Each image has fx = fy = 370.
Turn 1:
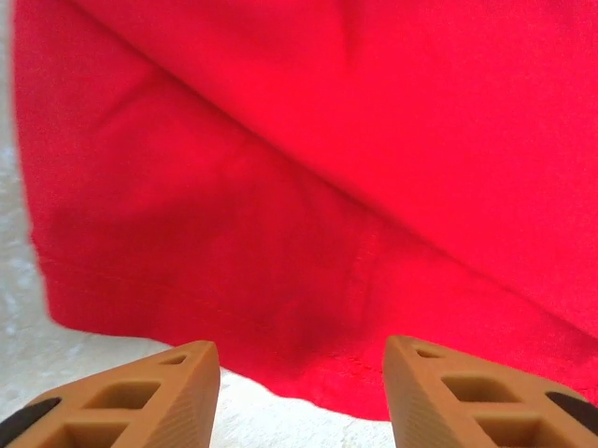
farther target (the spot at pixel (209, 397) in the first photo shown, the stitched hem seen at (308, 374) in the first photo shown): The stitched hem seen at (308, 374) in the first photo shown
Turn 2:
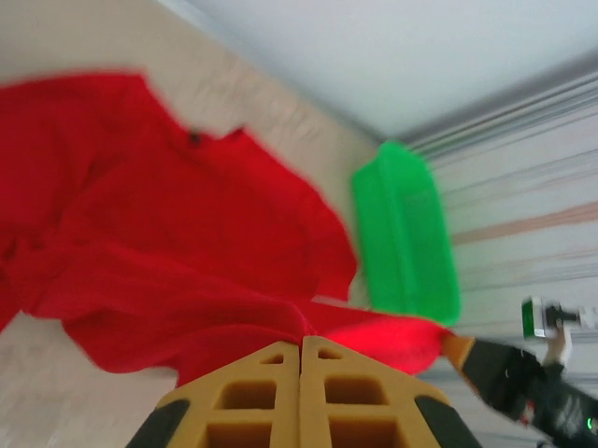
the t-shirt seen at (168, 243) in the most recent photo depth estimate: 42.1 centimeters
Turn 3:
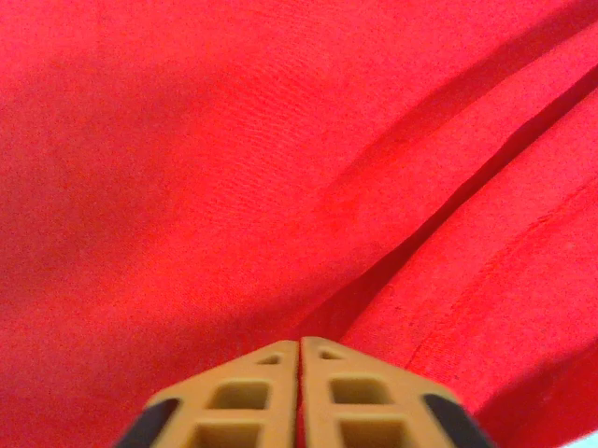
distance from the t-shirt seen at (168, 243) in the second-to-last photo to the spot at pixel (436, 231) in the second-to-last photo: 64.6 centimeters
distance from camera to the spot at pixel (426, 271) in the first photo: 13.1 centimeters
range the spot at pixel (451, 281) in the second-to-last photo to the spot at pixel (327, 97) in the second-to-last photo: 51.3 centimeters
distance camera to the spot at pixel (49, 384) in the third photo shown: 12.5 centimeters
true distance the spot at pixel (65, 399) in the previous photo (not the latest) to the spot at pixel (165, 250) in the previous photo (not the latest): 16.7 centimeters
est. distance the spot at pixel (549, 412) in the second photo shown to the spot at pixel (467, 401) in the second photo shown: 49.9 centimeters
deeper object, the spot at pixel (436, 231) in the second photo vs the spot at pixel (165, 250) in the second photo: The spot at pixel (436, 231) in the second photo
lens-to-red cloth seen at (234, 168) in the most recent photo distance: 12.5 centimeters
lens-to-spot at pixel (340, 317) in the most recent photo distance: 12.1 centimeters
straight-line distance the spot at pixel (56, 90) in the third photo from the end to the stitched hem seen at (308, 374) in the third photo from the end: 13.0 centimeters
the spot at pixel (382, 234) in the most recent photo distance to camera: 11.9 centimeters
